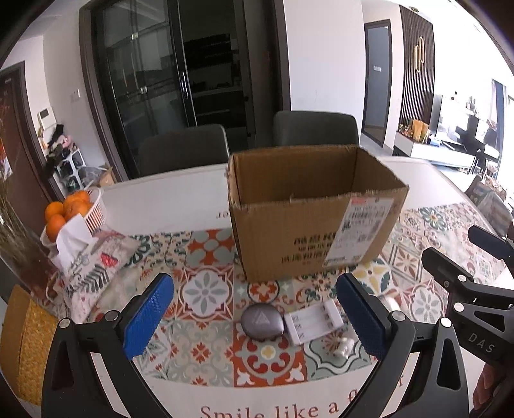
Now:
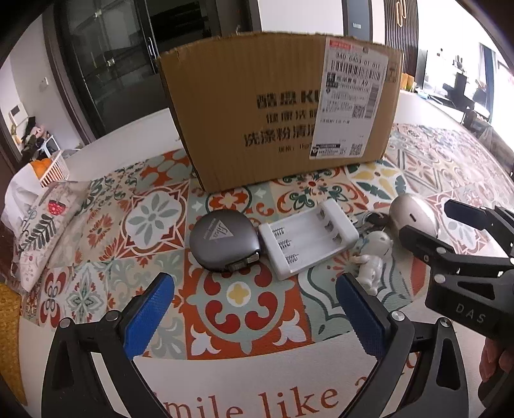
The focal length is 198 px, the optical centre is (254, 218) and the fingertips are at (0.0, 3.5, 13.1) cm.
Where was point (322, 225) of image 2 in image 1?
[322, 315]
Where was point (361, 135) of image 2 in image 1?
[361, 250]
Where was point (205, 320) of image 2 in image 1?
[246, 365]
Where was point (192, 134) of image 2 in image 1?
[247, 254]
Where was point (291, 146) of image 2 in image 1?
[311, 261]
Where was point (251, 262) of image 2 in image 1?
[277, 335]
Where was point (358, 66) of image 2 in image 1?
[368, 212]
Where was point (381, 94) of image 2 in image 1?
[382, 224]
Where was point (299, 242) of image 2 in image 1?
[307, 325]
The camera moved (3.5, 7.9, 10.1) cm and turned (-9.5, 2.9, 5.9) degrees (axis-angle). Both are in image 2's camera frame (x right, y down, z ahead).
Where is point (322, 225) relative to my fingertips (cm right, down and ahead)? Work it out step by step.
In image 1: (322, 315)
Lens distortion: too large to triangulate
Estimated depth ≈ 16.7 cm
Right of the camera ≈ 5.9 cm
Down from the camera ≈ 0.6 cm
From the fingertips = (right, down, depth) - fingertips = (5.9, 0.6, 16.7) - (0.0, 3.5, 13.1) = (5.9, -2.9, 3.6) cm
Between the fingers? no
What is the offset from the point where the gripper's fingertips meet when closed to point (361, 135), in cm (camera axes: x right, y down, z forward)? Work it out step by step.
In image 1: (361, 250)
Lens distortion: too large to triangulate
Estimated depth ≈ 18.3 cm
Right of the camera ≈ 11.9 cm
Down from the camera ≈ -9.3 cm
From the fingertips = (right, down, depth) - fingertips = (11.9, -9.3, 18.3) - (0.0, 3.5, 13.1) = (11.9, -12.8, 5.2) cm
Between the fingers? no
